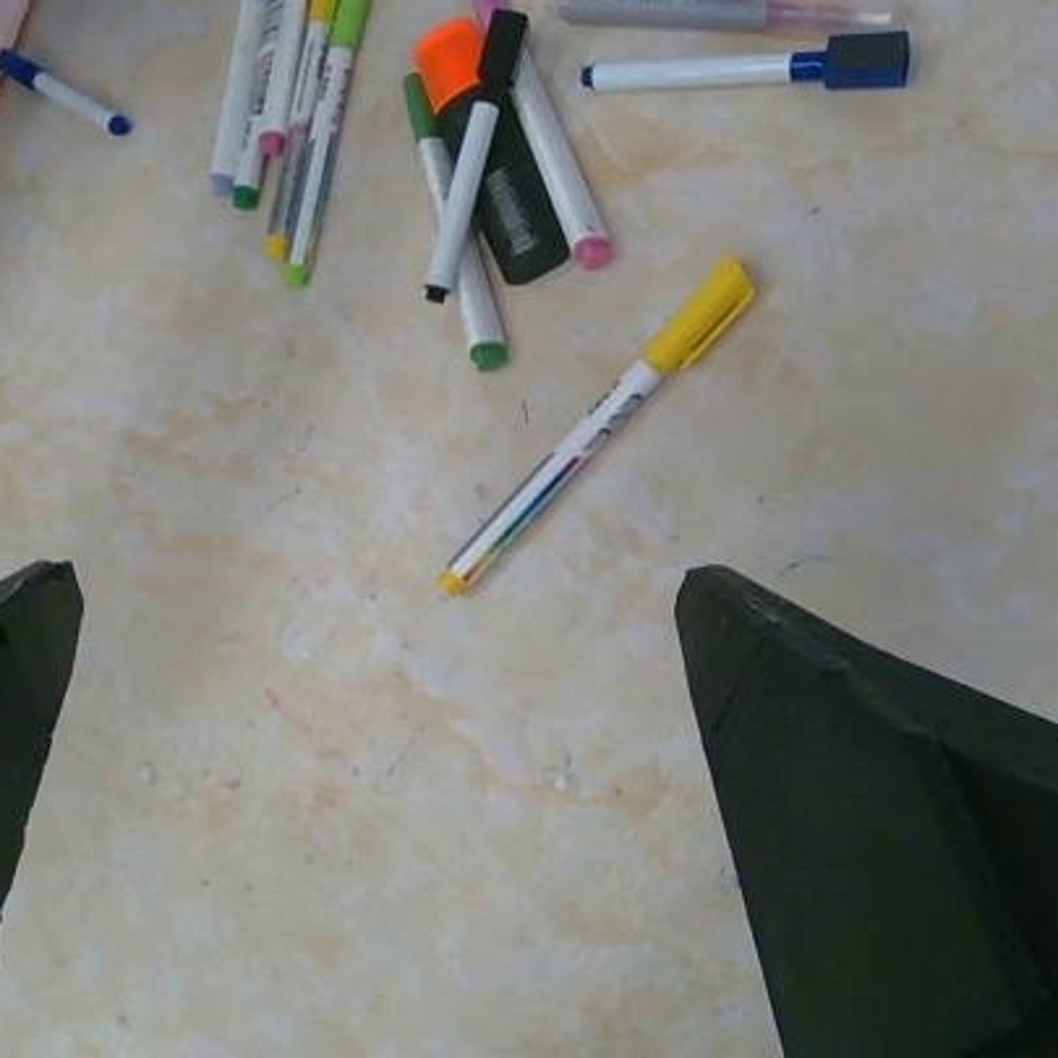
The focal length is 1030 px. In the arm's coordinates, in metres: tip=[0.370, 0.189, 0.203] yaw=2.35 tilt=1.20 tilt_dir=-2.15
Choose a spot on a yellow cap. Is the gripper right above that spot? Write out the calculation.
Yellow cap: at (724, 299)
Going straight down, the gripper lands at: (688, 655)
Gap right in the picture: about 0.022 m
Gap up in the picture: about 0.105 m
Picture right, in the arm's axes = (cos(yaw), sin(yaw)) = (cos(2.35), sin(2.35)) = (-0.703, 0.711)
Picture up, in the arm's axes = (-sin(yaw), cos(yaw)) = (-0.711, -0.703)
Move = gap right * picture right + gap up * picture up = 0.022 * (-0.703, 0.711) + 0.105 * (-0.711, -0.703) = (-0.090, -0.058) m
Goal = tip + move = (0.370, 0.189) + (-0.090, -0.058) = (0.280, 0.131) m
Length of the move = sqrt((-0.090)^2 + (-0.058)^2) = 0.107 m
Lined up (within 0.02 m)? 0.107 >= 0.02, so no
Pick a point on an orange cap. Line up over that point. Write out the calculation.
Orange cap: at (450, 50)
Going straight down, the gripper lands at: (688, 655)
Gap right in the picture: about -0.065 m
Gap up in the picture: about 0.219 m
Picture right, in the arm's axes = (cos(yaw), sin(yaw)) = (cos(2.35), sin(2.35)) = (-0.703, 0.711)
Picture up, in the arm's axes = (-sin(yaw), cos(yaw)) = (-0.711, -0.703)
Move = gap right * picture right + gap up * picture up = -0.065 * (-0.703, 0.711) + 0.219 * (-0.711, -0.703) = (-0.110, -0.200) m
Goal = tip + move = (0.370, 0.189) + (-0.110, -0.200) = (0.260, -0.011) m
Length of the move = sqrt((-0.110)^2 + (-0.200)^2) = 0.228 m
Lined up already (within 0.02 m)? 0.228 >= 0.02, so no
